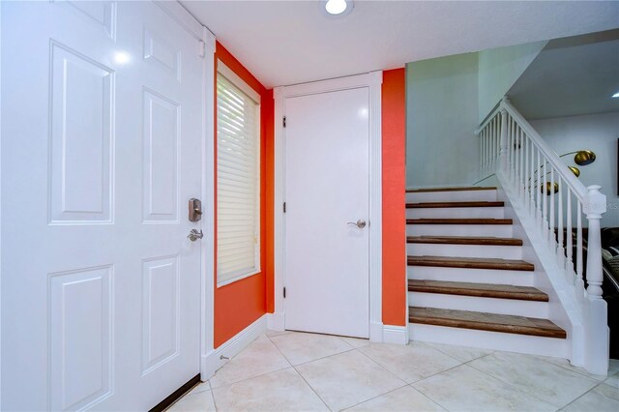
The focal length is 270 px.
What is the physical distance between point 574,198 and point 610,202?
0.38 meters

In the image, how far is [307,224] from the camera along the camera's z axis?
2.37 m

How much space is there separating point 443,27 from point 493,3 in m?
0.27

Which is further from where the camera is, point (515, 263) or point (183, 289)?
point (515, 263)

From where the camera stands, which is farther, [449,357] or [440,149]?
[440,149]

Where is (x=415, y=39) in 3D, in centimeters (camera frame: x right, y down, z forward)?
(69, -109, 178)

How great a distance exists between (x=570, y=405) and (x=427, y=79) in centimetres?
421

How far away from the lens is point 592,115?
339 cm

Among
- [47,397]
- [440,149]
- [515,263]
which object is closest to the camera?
[47,397]

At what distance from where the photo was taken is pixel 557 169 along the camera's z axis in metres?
2.12

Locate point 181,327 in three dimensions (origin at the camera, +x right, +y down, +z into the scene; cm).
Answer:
(-71, 67, 150)

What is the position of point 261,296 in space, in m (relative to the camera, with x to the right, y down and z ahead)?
(-0.42, 0.79, 2.37)

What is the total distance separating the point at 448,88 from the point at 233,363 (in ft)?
15.0

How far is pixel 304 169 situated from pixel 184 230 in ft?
3.83

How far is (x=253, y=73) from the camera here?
221 cm

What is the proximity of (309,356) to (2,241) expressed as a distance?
1.73m

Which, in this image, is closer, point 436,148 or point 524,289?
point 524,289

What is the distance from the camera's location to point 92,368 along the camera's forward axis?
1063mm

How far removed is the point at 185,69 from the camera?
1.55 meters

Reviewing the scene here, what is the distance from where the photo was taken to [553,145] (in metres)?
3.54

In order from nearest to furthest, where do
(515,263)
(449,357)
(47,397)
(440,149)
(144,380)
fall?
(47,397) < (144,380) < (449,357) < (515,263) < (440,149)

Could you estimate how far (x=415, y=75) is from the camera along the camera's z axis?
435 cm

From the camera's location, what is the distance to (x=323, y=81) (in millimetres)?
2320
